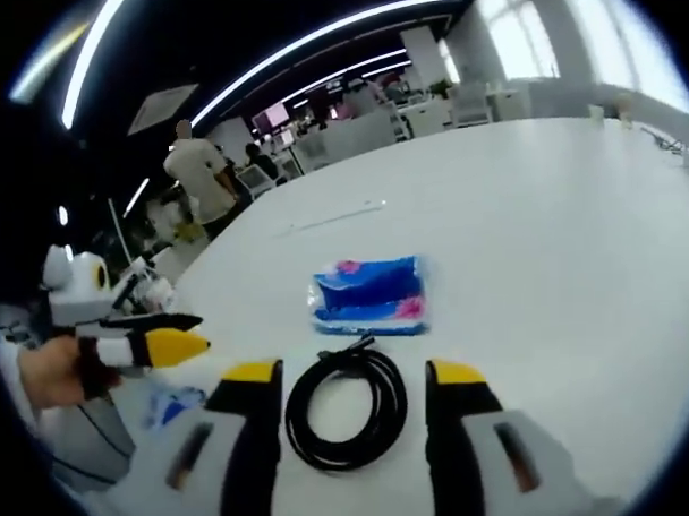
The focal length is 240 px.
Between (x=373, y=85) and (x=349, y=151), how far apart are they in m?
1.45

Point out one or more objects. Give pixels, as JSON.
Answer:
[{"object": "coiled black cable", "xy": [347, 410]}]

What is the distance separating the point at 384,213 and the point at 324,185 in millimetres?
418

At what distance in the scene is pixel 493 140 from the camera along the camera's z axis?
0.54 m

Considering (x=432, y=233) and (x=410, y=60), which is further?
(x=410, y=60)

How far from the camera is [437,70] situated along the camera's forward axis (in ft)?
11.73

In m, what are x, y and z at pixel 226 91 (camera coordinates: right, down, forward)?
(-2.105, -2.927, 3.018)

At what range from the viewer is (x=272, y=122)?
120.39 inches

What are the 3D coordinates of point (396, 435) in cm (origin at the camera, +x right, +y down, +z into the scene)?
(3.5, 12.5, 13.0)

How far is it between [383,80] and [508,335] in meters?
5.69

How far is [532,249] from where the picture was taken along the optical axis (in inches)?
8.41

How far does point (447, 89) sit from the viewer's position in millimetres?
2134

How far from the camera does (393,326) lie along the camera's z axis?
0.725ft

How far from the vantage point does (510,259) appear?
221mm

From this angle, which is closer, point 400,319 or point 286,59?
point 400,319

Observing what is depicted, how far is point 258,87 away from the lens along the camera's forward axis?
3951 millimetres

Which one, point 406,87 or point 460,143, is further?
point 406,87

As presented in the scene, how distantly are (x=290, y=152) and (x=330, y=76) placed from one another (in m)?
2.45
